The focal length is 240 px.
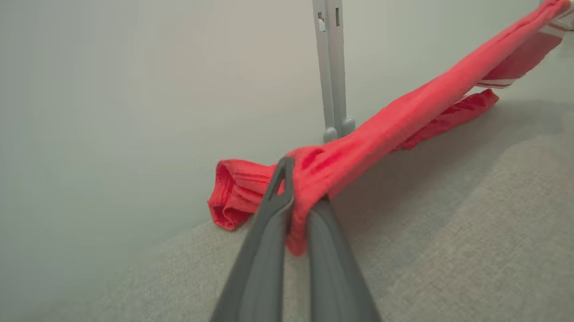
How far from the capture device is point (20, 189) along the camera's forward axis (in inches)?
14.70

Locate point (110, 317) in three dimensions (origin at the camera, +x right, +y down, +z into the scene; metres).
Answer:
(-0.131, 0.117, 0.177)

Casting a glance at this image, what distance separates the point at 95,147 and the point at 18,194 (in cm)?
14.1

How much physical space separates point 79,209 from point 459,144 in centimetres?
60.5

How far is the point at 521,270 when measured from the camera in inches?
5.97

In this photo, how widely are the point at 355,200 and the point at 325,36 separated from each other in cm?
40.9

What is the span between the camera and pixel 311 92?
1.823ft

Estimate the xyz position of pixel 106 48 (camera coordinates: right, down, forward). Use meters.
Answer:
(-0.269, -0.168, 0.347)

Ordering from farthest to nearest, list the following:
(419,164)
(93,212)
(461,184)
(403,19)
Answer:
(403,19)
(93,212)
(419,164)
(461,184)

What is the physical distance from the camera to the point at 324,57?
1.728ft

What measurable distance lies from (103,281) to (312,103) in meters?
0.490

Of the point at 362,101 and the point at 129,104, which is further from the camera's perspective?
the point at 362,101

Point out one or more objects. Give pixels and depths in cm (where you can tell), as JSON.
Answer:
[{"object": "garment", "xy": [391, 124]}, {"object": "grey metal post", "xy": [331, 60], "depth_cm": 53.7}]

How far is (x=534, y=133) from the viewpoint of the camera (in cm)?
26.5

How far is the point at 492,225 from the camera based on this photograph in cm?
18.1

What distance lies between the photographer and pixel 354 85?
0.605m

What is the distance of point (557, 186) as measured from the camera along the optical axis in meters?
0.198
